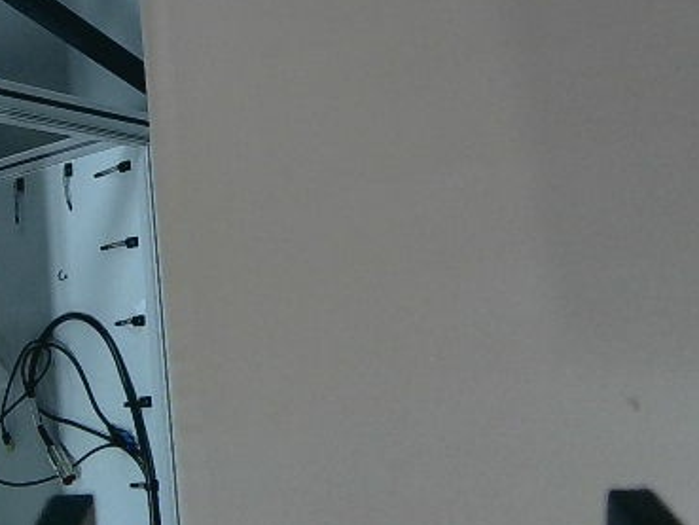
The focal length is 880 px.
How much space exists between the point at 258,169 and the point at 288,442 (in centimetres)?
11.5

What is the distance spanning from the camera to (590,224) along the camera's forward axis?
12.42 inches

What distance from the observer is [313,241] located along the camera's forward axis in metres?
0.363

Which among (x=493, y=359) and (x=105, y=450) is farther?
(x=105, y=450)

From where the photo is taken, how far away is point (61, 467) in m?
0.970

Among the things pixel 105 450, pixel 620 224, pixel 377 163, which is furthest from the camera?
pixel 105 450

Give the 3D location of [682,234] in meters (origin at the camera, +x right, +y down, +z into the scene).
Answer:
(0.110, -0.010, 0.302)

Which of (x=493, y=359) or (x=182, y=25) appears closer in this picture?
(x=493, y=359)

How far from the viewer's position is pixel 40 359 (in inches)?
38.99

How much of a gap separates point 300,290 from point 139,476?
0.626 meters

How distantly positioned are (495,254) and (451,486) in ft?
0.287

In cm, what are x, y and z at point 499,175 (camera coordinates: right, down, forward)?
(5.5, -3.2, 32.9)

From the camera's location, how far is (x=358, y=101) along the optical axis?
0.354 meters

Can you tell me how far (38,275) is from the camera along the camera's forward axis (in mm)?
994

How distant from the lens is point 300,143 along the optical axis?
365 millimetres

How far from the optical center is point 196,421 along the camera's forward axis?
1.275 feet

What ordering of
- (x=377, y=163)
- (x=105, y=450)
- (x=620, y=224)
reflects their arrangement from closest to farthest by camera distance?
(x=620, y=224) < (x=377, y=163) < (x=105, y=450)

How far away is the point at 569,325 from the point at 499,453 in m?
0.054

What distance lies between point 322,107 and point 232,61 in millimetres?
51

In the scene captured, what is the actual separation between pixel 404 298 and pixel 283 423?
0.249ft

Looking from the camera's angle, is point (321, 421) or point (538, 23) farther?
point (321, 421)

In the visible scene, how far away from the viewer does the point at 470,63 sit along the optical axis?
0.333 m

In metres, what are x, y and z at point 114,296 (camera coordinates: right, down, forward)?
(-0.254, 0.037, 0.942)
